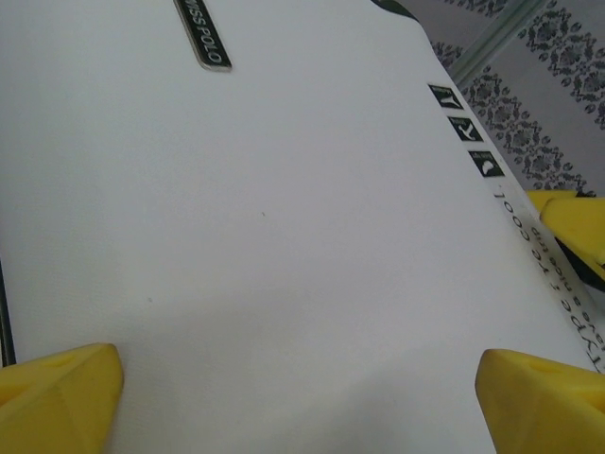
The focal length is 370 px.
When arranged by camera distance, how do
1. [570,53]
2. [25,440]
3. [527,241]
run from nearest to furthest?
[25,440]
[527,241]
[570,53]

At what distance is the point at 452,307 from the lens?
16.0 centimetres

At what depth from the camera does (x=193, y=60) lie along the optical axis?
0.517ft

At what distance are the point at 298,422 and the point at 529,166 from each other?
28.83 inches

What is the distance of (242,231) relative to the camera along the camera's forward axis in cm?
13.0

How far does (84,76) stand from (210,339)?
101 mm

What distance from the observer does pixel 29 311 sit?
0.313 feet

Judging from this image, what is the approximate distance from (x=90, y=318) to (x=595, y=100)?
2.489ft

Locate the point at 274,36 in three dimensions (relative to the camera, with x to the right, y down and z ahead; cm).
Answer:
(-1.1, -10.1, 19.3)

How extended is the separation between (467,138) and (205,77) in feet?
0.56

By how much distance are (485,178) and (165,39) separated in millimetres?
191

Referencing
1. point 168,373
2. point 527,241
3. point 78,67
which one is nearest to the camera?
point 168,373

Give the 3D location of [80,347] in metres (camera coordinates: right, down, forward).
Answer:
(-0.051, 0.028, 0.088)

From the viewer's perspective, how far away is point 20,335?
0.09 meters

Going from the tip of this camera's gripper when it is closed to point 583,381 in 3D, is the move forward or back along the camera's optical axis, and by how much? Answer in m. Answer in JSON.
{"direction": "back", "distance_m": 0.021}

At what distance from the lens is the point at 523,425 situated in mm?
76

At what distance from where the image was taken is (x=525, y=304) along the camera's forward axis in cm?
18.7

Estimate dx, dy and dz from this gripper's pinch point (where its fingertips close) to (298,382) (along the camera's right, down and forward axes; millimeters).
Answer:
(0, 12, 20)

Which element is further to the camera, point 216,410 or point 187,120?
point 187,120

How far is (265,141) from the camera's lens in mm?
155

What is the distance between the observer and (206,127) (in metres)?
0.14

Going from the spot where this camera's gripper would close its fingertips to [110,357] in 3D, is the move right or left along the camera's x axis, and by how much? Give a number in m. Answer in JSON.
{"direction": "left", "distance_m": 0.046}

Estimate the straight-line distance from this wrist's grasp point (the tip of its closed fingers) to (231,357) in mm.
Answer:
25

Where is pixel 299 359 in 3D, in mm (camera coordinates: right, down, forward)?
(1, 41, 117)

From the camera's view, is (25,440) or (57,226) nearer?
(25,440)

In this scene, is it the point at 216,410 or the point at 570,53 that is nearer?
the point at 216,410

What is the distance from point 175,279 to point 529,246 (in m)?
0.20
